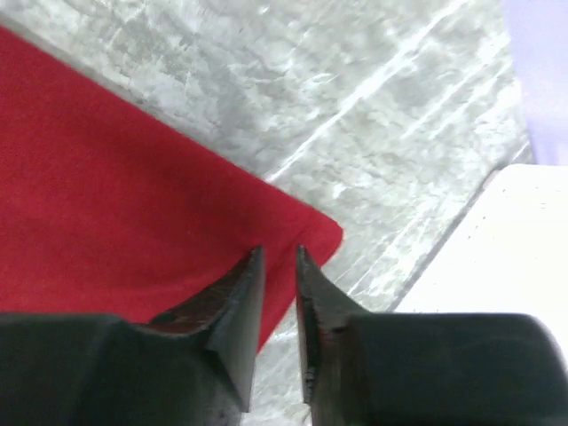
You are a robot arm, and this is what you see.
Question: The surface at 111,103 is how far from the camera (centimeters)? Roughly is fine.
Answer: 10 cm

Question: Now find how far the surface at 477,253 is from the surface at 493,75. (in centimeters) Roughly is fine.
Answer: 17 cm

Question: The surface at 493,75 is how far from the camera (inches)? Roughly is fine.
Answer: 8 in

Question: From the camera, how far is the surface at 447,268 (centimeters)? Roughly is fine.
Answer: 29 cm

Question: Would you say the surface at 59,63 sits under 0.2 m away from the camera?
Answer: yes

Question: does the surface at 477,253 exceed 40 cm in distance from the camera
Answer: no

